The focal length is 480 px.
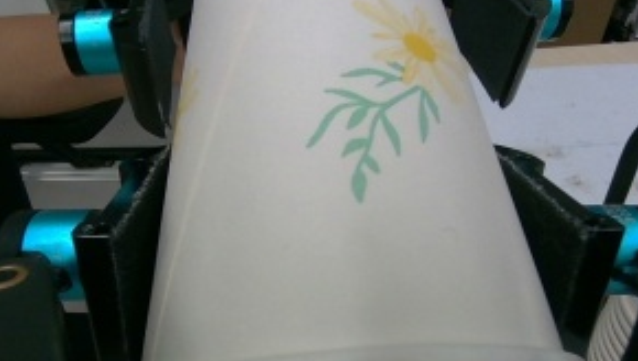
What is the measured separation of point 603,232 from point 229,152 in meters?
0.057

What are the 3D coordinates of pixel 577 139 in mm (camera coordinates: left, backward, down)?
(-199, -383, -31)

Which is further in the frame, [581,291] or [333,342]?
[581,291]

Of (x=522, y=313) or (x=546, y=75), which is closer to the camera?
(x=522, y=313)

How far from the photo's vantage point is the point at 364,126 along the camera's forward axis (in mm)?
72

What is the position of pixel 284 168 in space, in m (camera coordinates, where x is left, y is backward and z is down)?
(0.005, -0.068, -0.002)

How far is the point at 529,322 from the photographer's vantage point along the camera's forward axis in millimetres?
66

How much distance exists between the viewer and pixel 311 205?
66mm

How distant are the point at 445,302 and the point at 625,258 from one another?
34mm

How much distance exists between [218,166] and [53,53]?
0.351 metres

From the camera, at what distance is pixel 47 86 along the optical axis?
1.196 ft

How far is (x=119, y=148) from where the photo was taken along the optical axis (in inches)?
63.86

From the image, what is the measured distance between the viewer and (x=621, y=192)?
7.28 inches

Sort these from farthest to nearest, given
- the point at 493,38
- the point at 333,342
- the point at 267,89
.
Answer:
the point at 493,38, the point at 267,89, the point at 333,342

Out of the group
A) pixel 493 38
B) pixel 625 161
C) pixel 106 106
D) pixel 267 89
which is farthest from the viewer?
pixel 106 106

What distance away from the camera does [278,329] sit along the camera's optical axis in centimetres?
5.8

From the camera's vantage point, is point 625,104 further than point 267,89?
Yes

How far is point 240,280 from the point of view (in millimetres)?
63

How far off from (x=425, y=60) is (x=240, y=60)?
0.031m

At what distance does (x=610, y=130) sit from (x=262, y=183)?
40.0 cm

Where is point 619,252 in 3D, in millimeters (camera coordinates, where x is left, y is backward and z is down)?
(-45, -74, 11)

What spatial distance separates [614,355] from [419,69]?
179 mm

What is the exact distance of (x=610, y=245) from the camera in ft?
0.239
